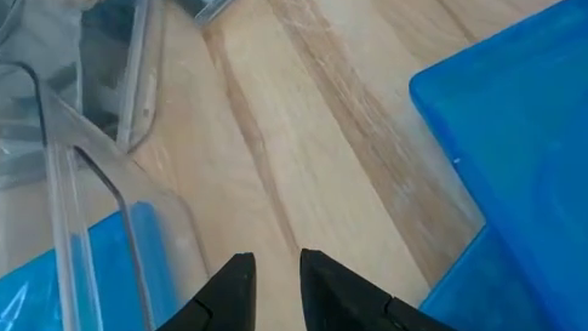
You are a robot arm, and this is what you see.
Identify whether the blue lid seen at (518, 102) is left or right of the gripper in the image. With the gripper as reference, the blue lid seen at (518, 102) sits to the right.
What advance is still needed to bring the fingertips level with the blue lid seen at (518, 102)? Only counting the approach direction, the blue lid seen at (518, 102) is forward of the fingertip plane by 2.1 inches.
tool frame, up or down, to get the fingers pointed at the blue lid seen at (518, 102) For pointing at the blue lid seen at (518, 102), the required vertical shift in gripper coordinates is up.
